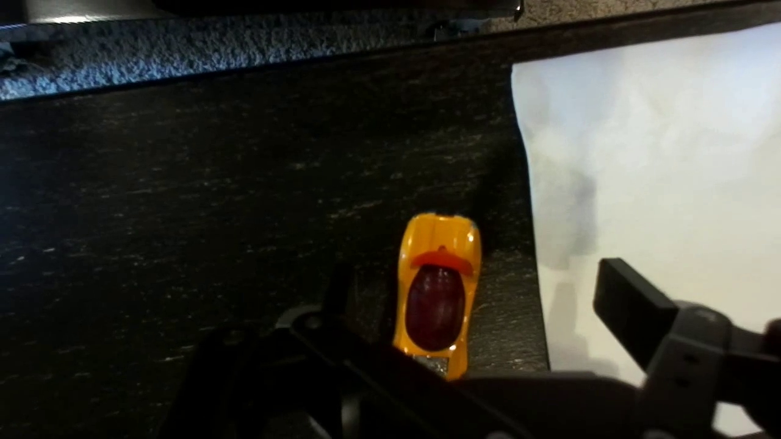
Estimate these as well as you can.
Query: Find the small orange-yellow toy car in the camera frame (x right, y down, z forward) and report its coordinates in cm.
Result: (2.9, 0.8, 16.5)
